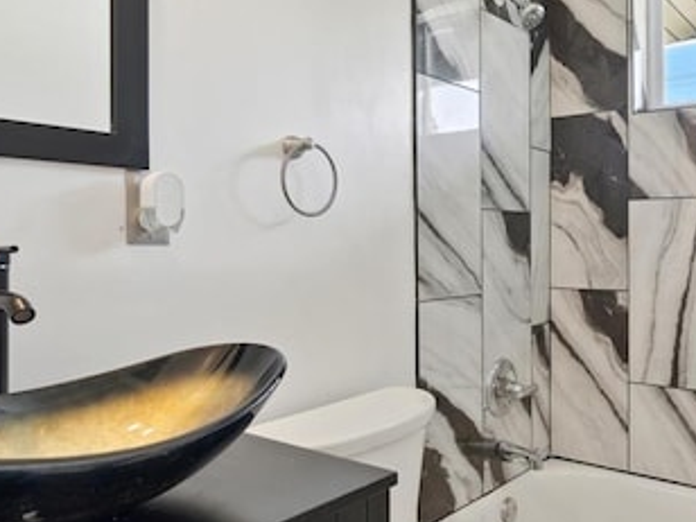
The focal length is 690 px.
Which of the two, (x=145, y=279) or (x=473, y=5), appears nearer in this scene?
(x=145, y=279)

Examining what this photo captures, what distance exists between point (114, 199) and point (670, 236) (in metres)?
1.79

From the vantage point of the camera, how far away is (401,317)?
194cm

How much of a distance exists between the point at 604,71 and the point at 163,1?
166cm

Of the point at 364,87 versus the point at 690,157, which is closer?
the point at 364,87

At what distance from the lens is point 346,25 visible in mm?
1783

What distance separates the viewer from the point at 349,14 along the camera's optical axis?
179 cm

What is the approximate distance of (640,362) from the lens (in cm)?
235

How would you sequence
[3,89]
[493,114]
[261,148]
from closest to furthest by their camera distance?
1. [3,89]
2. [261,148]
3. [493,114]

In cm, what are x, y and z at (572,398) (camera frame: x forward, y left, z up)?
(255, -87, -53)

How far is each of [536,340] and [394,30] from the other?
1.27m

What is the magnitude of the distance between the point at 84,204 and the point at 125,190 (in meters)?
0.08

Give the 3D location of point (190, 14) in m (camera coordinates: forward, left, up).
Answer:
(1.45, 0.30, 0.50)

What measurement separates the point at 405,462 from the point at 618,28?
5.76 ft

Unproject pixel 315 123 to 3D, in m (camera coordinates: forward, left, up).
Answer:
(1.70, 0.07, 0.34)

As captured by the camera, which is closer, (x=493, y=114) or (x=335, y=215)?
(x=335, y=215)

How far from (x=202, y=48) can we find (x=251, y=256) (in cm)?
45

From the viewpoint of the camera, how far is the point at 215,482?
1.01 meters

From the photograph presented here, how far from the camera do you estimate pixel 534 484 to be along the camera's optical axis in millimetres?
2370

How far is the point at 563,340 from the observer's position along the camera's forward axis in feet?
8.43

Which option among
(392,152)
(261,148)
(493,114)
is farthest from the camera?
(493,114)

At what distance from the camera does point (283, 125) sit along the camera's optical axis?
1.63 m

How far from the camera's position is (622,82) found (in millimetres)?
2365
